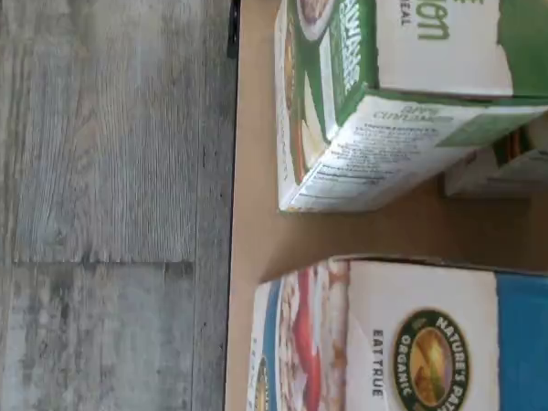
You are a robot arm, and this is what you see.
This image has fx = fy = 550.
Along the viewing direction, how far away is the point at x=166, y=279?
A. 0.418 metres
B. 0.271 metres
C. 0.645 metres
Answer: A. 0.418 metres
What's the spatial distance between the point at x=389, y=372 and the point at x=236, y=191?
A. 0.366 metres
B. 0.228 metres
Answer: B. 0.228 metres
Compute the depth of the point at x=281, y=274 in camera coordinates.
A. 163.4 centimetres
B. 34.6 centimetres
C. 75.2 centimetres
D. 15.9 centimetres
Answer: B. 34.6 centimetres
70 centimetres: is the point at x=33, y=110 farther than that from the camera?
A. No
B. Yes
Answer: A. No
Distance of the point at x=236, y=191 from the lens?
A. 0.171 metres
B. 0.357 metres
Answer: B. 0.357 metres
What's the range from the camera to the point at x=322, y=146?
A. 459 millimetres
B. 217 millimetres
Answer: B. 217 millimetres
